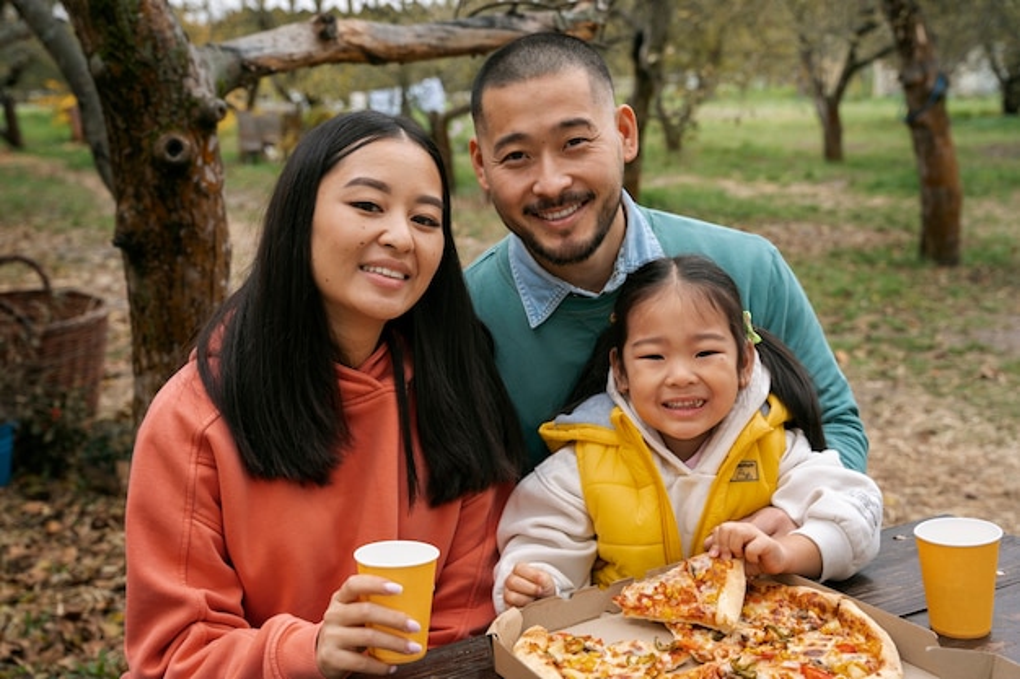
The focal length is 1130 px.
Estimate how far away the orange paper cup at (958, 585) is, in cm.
216.2
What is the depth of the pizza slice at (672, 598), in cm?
223.0
